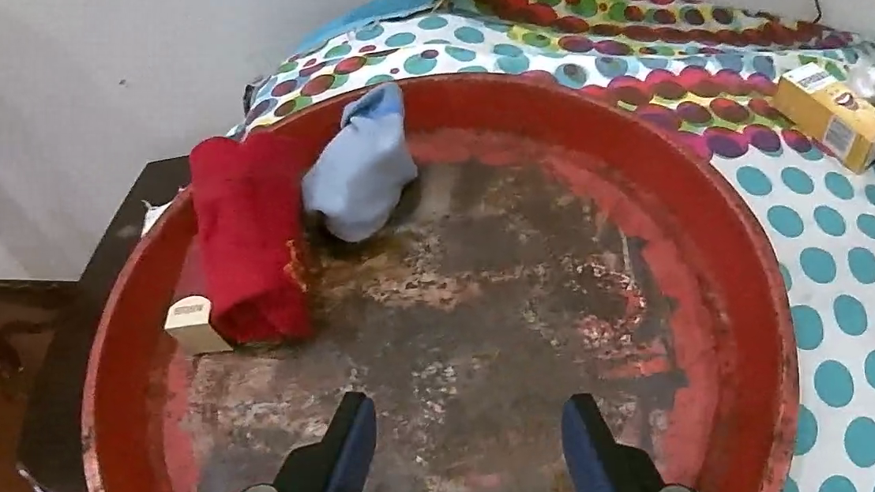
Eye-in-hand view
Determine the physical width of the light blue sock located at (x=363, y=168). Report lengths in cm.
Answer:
4.4 centimeters.
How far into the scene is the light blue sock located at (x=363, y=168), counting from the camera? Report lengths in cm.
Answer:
22.7 centimeters.
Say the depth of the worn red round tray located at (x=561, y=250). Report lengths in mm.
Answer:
238 millimeters.
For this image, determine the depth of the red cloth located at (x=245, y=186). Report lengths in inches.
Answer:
7.9 inches.
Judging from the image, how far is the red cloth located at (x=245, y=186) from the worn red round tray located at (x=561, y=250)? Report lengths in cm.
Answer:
15.4 centimeters.
